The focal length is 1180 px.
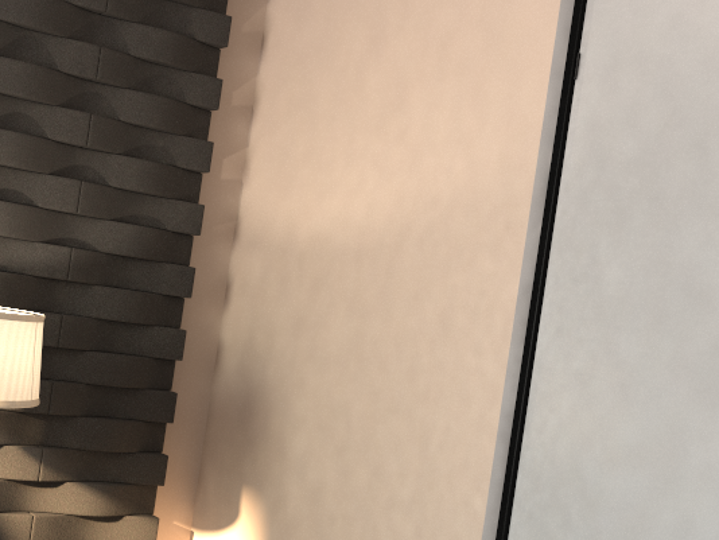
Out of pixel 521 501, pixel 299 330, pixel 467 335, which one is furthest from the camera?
pixel 299 330

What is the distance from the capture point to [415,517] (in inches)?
114

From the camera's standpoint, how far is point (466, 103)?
297cm

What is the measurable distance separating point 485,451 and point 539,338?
29cm

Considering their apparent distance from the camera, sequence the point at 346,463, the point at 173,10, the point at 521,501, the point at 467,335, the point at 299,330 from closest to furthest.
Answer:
the point at 521,501
the point at 467,335
the point at 346,463
the point at 299,330
the point at 173,10

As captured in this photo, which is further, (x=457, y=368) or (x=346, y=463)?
(x=346, y=463)

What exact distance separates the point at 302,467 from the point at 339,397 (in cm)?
27

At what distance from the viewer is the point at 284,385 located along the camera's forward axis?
11.6 feet

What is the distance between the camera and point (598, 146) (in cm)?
262

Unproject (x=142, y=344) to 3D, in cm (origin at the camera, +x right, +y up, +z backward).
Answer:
(-67, -23, -372)

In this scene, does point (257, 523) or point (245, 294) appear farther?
point (245, 294)

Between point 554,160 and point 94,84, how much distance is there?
155cm

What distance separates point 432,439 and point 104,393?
124 centimetres

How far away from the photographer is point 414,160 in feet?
10.3

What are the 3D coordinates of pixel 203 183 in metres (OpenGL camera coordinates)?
(-0.50, 0.28, -3.88)

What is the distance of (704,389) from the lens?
89.0 inches

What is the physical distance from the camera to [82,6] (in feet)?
11.7

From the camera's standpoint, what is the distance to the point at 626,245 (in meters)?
2.50

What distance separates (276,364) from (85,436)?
2.03 feet

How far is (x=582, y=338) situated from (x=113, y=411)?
170 centimetres

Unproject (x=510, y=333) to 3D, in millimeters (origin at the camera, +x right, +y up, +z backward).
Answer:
(348, -145, -2695)

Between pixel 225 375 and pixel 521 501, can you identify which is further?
pixel 225 375

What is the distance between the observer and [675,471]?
90.3 inches
